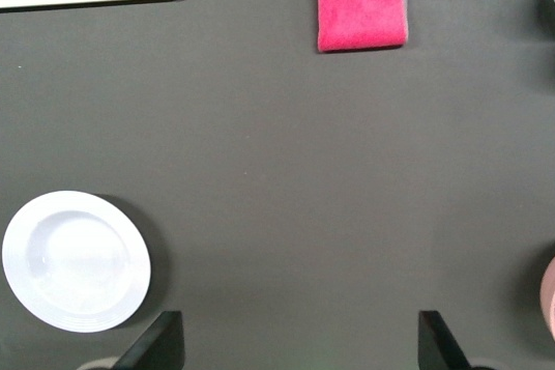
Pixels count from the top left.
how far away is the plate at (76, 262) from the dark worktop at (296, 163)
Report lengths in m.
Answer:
Roughly 0.376 m in a straight line.
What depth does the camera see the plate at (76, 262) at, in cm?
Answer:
Roughly 61.5 cm.
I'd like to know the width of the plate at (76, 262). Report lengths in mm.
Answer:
227 mm
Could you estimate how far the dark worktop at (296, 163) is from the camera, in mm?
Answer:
About 586 mm.
